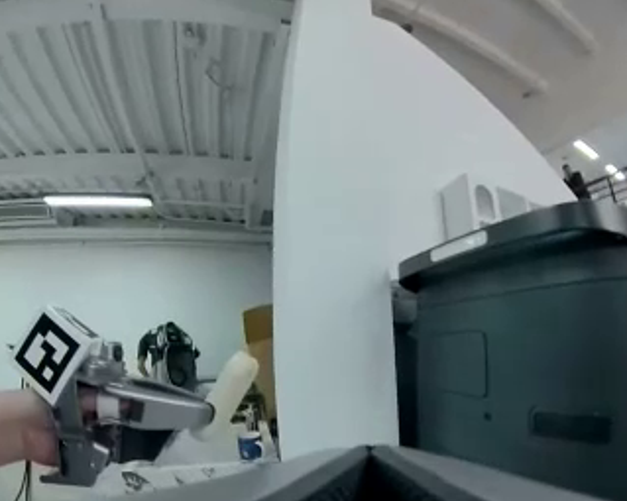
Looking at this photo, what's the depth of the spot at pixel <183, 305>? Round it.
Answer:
3.7 m
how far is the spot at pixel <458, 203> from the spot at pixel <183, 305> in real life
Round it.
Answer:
3.4 m
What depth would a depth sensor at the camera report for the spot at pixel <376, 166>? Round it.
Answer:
0.7 m
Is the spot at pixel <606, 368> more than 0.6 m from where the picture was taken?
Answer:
No
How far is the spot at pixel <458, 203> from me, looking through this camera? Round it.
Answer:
1.8 m
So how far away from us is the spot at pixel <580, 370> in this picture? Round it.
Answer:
0.3 m
